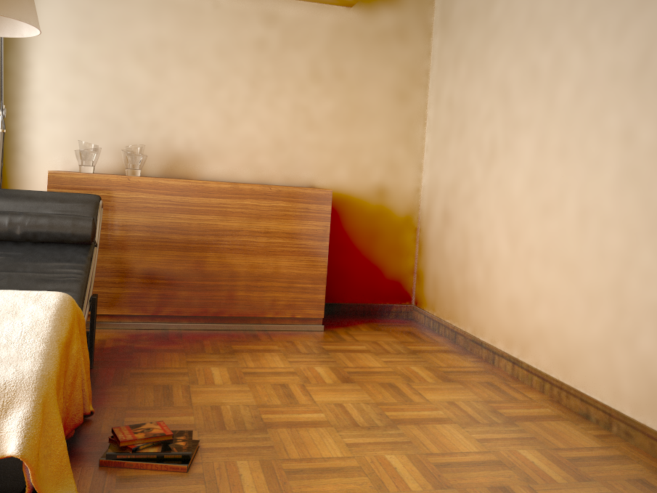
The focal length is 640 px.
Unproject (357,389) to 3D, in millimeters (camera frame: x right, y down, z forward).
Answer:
(133, 653, 3015)

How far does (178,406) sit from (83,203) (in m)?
1.14

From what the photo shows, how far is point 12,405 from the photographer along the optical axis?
1686 mm

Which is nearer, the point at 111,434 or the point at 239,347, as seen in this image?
the point at 111,434

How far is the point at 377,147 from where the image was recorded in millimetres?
4518

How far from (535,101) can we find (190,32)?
7.33ft

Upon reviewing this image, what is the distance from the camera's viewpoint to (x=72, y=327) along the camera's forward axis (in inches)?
82.0

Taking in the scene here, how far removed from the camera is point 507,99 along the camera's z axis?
3539 mm

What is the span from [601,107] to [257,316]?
2.27 meters

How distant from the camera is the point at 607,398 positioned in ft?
9.01

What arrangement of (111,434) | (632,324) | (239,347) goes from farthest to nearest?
(239,347) > (632,324) > (111,434)

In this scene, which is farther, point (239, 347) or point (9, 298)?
point (239, 347)

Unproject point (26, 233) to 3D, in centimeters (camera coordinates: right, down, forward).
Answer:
(-136, -6, 288)

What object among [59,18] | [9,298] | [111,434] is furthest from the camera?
[59,18]

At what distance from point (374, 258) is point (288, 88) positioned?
1.34 meters

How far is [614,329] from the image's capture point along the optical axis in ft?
8.90

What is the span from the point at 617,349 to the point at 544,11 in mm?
1703

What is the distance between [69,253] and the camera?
9.70 ft

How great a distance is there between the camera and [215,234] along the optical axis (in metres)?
3.86

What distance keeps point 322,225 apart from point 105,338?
143 centimetres

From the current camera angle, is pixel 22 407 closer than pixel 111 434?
Yes

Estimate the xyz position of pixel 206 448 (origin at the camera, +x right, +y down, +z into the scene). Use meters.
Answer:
(-0.42, 0.69, 2.26)

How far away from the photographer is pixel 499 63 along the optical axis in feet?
11.9
